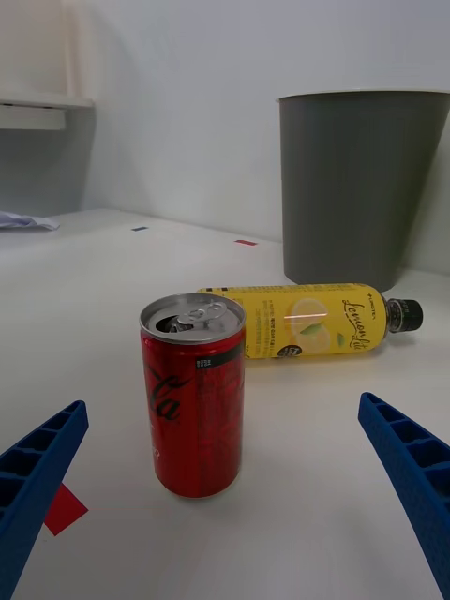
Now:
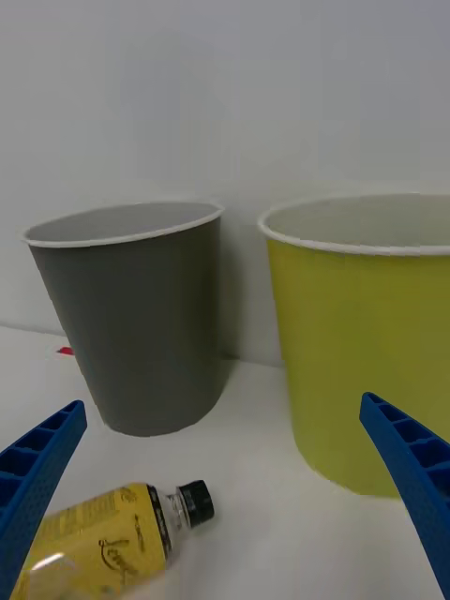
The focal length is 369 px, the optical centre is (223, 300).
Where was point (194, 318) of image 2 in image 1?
[408, 190]
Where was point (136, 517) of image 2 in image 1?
[369, 294]
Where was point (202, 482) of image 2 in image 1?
[414, 301]
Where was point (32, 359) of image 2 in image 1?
[216, 243]
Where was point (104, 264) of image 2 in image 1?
[361, 115]
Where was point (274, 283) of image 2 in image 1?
out of view
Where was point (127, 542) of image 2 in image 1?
[363, 307]
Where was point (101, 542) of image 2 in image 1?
[344, 301]
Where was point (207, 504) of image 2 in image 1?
[418, 313]
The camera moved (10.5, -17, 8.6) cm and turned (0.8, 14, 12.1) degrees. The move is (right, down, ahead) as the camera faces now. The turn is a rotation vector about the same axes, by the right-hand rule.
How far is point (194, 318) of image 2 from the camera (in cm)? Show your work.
In image 1: (408, 190)
Lens distortion: small
Without the rotation = (408, 190) rotated by (-0.8, -14, -12.1) degrees = (282, 179)
Shift in y = 179 − 318 = -139 px
Pixels from centre = 179 − 300 = -121 px
Depth = (focal length × move down − pixels from centre × move ahead) / shift = (369 × (-17) − (-121) × 8.6) / (-139) = (-6273 − (-1040.6)) / (-139) = -5232.4 / (-139) = 37.6 cm
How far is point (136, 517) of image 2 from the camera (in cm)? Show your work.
In image 1: (369, 294)
Lens distortion: small
Without the rotation = (369, 294) rotated by (-0.8, -14, -12.1) degrees = (269, 280)
Shift in y = 280 − 517 = -237 px
Pixels from centre = 280 − 300 = -20 px
Depth = (focal length × move down − pixels from centre × move ahead) / shift = (369 × (-17) − (-20) × 8.6) / (-237) = (-6273 − (-172)) / (-237) = -6101 / (-237) = 25.7 cm
